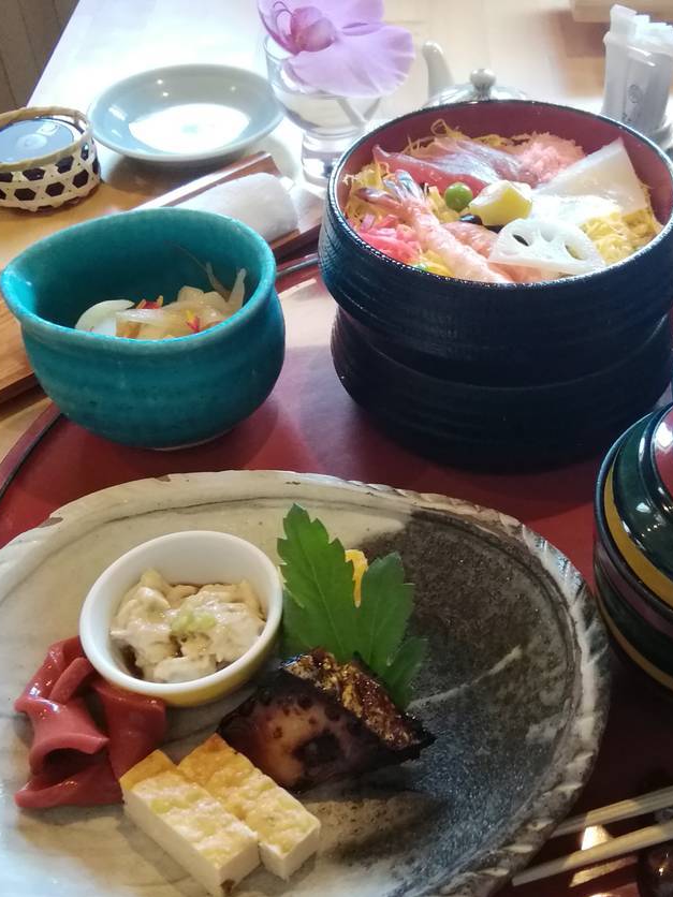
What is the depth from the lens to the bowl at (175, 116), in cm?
57.5
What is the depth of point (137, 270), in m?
0.358
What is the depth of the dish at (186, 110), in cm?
57.5
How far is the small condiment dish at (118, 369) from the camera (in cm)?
38.9
